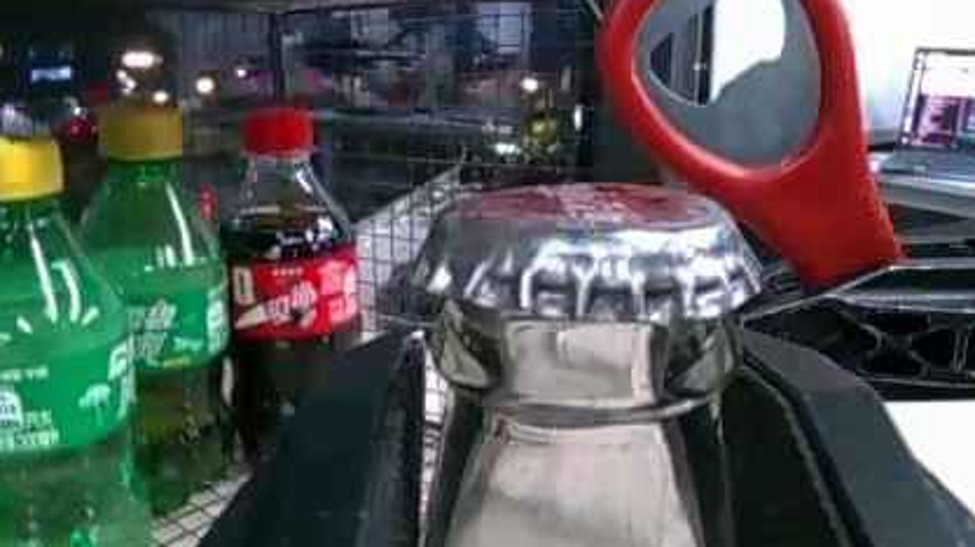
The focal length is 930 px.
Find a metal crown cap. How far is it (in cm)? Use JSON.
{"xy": [562, 253], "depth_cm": 8.8}
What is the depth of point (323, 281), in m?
0.41
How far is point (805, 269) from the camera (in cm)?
14.9
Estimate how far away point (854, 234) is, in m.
0.15
